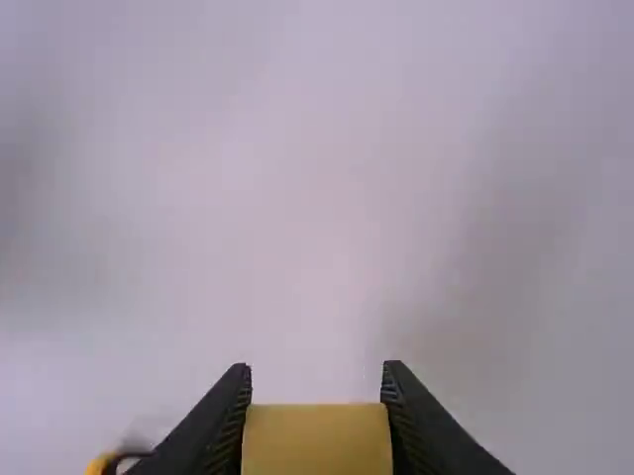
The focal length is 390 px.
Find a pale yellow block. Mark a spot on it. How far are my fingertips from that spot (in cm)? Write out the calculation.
Where the fingertips would meet: at (321, 384), depth ≈ 9.5 cm
Pale yellow block: at (324, 439), depth ≈ 8.0 cm
Ahead = object depth − fingertip depth = 8.0 − 9.5 = -1.5 cm
Right of the fingertips ≈ 0.1 cm
Down from the fingertips ≈ 0.6 cm
Straight-line distance = √(ahead² + right² + down²) = √((-1.5)² + 0.1² + 0.6²) = 1.6 cm
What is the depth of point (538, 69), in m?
0.160
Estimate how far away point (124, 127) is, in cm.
23.7
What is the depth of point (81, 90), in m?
0.252
